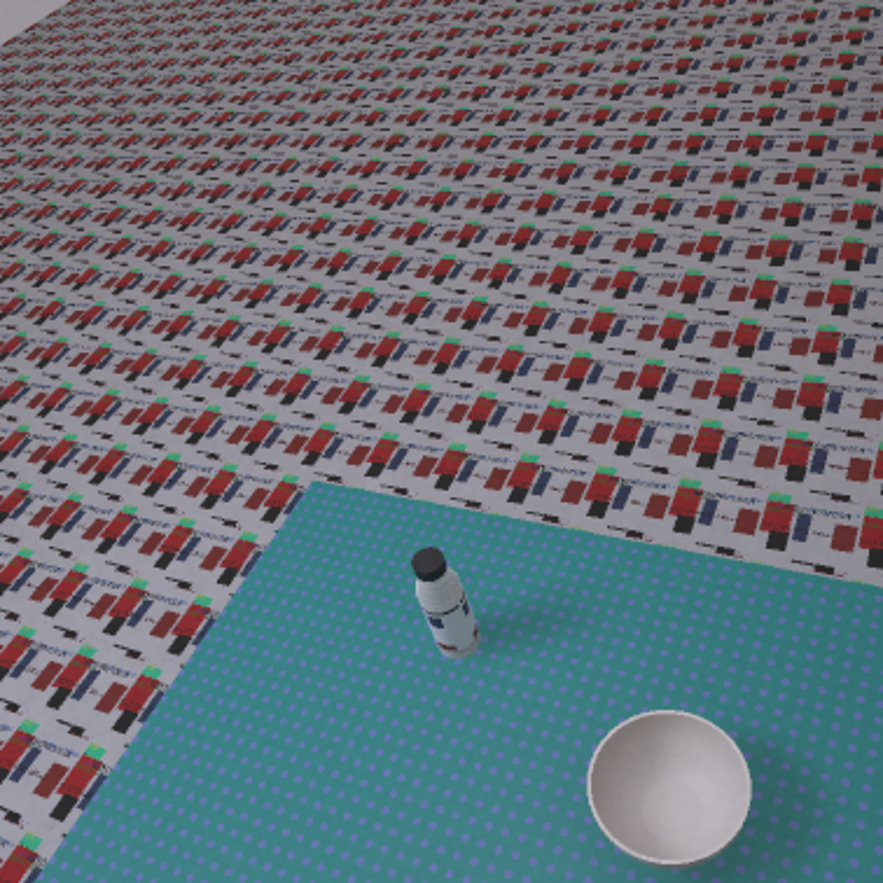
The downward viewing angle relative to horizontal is 42°.
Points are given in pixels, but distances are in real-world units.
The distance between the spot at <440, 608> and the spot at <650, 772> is 23.1 cm.
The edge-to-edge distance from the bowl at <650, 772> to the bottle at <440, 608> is 18.2 cm.
